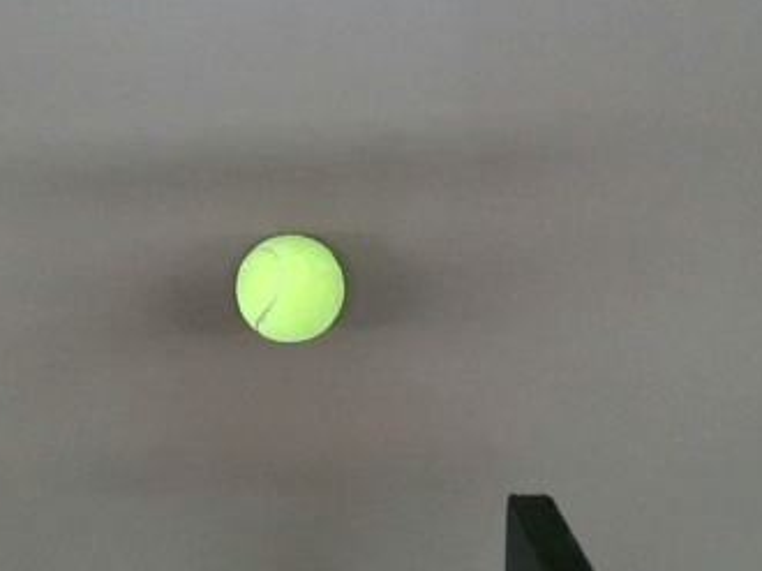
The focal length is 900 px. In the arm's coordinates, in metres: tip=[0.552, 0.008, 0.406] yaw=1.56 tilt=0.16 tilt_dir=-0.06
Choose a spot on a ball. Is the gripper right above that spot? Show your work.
Ball: at (289, 287)
Spot straight below the gripper: (290, 110)
Gap right in the image ~ -0.001 m
Gap up in the image ~ -0.088 m
Image right, in the arm's axes = (cos(yaw), sin(yaw)) = (cos(1.56), sin(1.56)) = (0.011, 1.000)
Image up, in the arm's axes = (-sin(yaw), cos(yaw)) = (-1.000, 0.011)
Move = gap right * image right + gap up * image up = -0.001 * (0.011, 1.000) + (-0.088) * (-1.000, 0.011) = (0.088, -0.002) m
New position = tip + move = (0.552, 0.008) + (0.088, -0.002) = (0.640, 0.006) m
Distance to move = sqrt(0.088**2 + (-0.002)**2) = 0.088 m
Lined up (within 0.02 m)? 0.088 >= 0.02, so no
